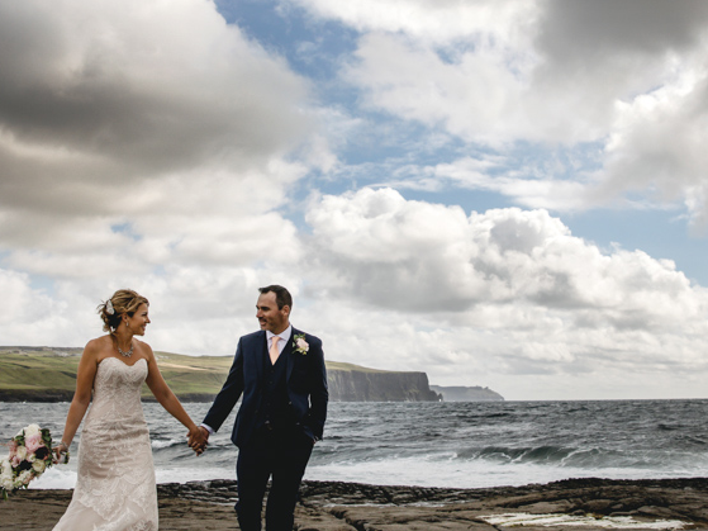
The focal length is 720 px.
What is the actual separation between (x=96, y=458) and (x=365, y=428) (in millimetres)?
46864

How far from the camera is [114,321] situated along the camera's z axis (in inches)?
230

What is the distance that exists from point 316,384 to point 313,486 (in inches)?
530

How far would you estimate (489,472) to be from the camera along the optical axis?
77.7 ft

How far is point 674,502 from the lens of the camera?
13057 millimetres

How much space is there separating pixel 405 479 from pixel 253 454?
17.1 m

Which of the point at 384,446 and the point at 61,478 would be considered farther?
the point at 384,446

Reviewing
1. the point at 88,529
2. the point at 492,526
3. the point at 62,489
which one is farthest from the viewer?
the point at 62,489

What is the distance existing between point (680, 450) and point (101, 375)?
2826cm

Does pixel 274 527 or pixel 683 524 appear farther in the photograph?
pixel 683 524

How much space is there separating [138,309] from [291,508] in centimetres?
205

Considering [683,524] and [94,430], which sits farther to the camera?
[683,524]

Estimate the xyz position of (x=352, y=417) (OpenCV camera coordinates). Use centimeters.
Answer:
(-23, 1702, 7989)

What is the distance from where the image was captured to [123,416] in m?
5.88

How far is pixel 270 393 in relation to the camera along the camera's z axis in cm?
576

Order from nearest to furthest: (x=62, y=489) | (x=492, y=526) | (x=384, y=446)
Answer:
1. (x=492, y=526)
2. (x=62, y=489)
3. (x=384, y=446)

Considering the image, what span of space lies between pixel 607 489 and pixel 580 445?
14292 millimetres

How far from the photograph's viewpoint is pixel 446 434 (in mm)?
43746

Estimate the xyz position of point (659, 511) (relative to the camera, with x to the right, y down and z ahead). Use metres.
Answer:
(5.11, 4.15, 12.22)

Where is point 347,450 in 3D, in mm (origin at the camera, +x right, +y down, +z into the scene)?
(-308, 8089, 31301)

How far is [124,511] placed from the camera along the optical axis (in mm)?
5711

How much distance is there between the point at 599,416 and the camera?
217 ft

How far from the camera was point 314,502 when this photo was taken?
15.3 meters
